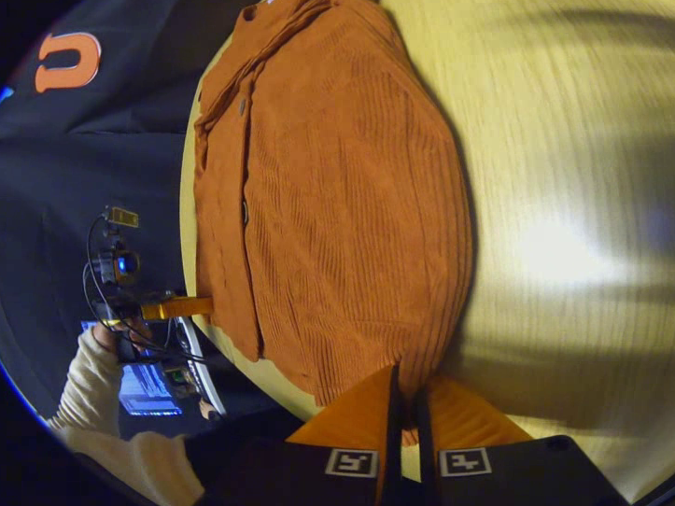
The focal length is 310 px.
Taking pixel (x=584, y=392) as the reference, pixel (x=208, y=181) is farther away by 31cm.
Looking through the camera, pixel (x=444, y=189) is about 11cm away.
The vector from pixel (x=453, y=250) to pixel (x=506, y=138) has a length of 5cm.
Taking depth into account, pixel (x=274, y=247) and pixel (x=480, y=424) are 19cm apart.
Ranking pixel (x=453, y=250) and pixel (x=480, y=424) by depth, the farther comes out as pixel (x=453, y=250).
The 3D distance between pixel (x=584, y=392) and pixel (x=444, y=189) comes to 11cm.
